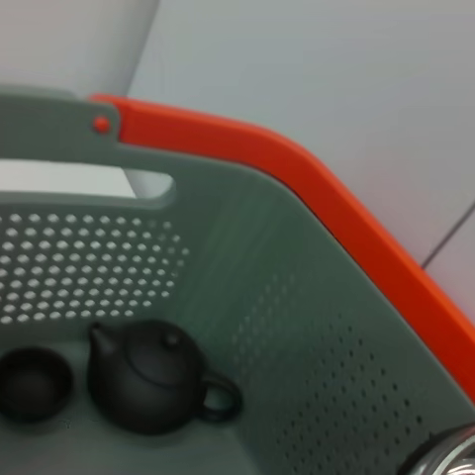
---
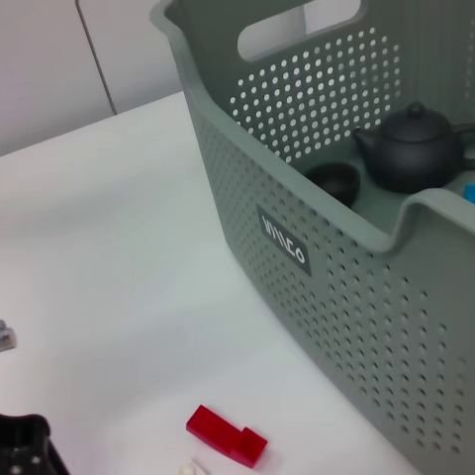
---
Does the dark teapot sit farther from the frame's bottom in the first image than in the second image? no
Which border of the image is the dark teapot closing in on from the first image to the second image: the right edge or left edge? right edge
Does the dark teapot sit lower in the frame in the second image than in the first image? no
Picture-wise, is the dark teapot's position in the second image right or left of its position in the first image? right
